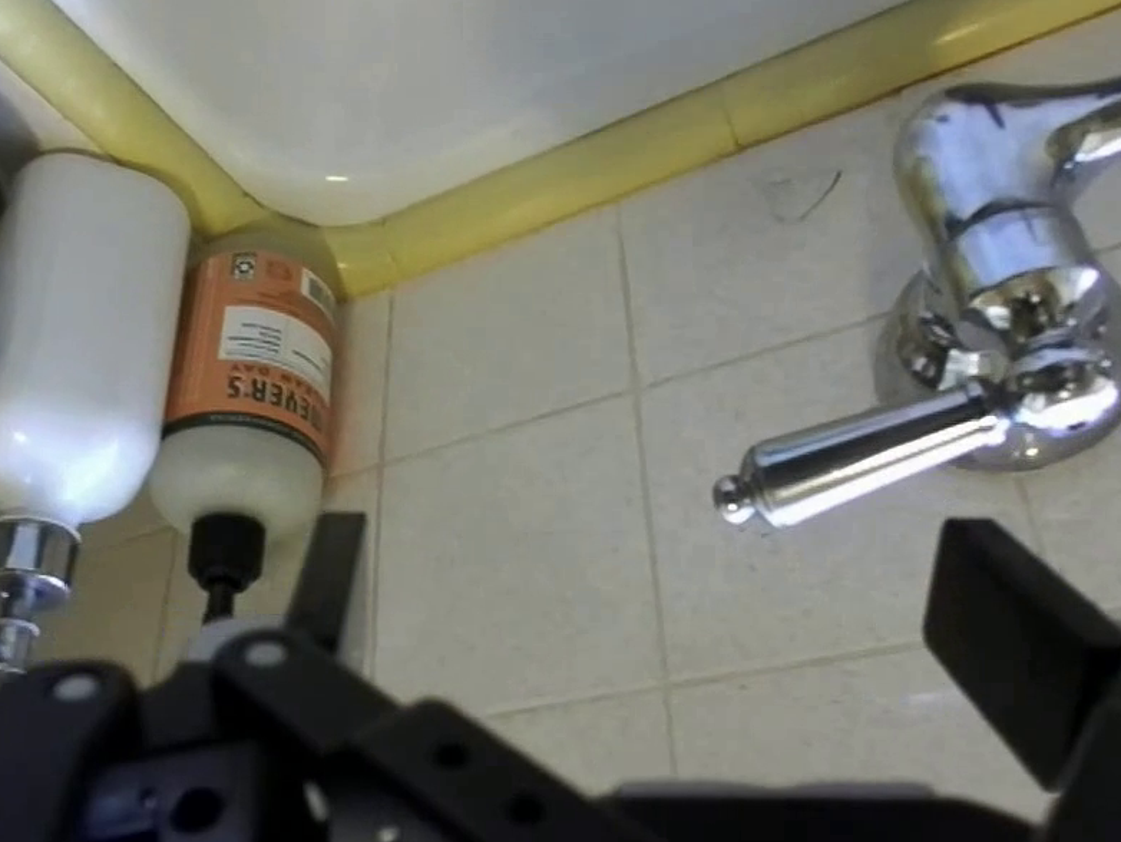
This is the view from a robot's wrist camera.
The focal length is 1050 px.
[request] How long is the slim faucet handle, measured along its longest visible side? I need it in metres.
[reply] 0.063
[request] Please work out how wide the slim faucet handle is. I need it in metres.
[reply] 0.017
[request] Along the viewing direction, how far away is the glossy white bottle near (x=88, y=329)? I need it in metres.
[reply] 0.366
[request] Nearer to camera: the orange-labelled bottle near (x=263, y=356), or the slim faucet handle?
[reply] slim faucet handle
